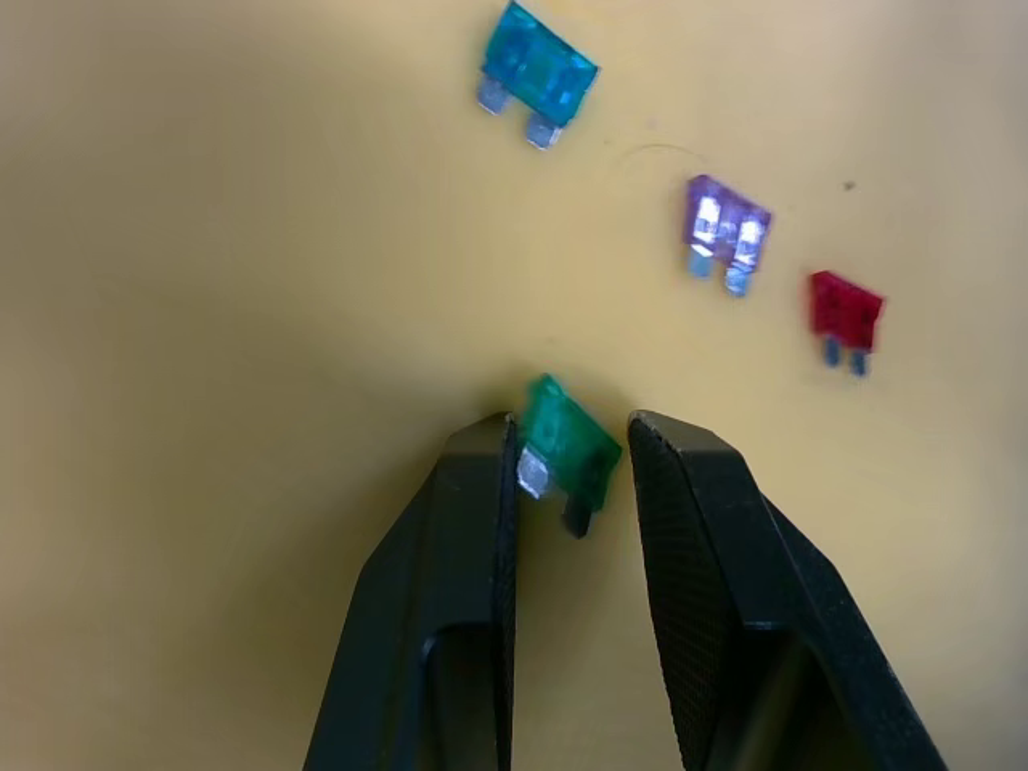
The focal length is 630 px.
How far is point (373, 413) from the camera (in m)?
0.083
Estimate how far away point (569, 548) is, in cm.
9.0
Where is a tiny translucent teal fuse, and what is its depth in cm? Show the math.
Location: (530, 65)
Edge pixels: (489, 46), (575, 111)
Size in pixels = √((575 - 489)² + (111 - 46)²) = 108 px
Actual size ≈ 1.6 cm
Depth = focal length · actual size / size in pixels = 630 · 1.6 / 108 = 9.3 cm
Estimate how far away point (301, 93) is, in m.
0.085
